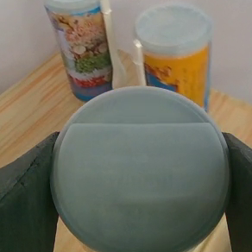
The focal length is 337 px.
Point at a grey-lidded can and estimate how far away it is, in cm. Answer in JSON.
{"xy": [140, 190], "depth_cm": 11.3}
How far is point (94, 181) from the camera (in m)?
0.11
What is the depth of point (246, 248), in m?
0.10
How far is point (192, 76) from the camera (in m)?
0.28
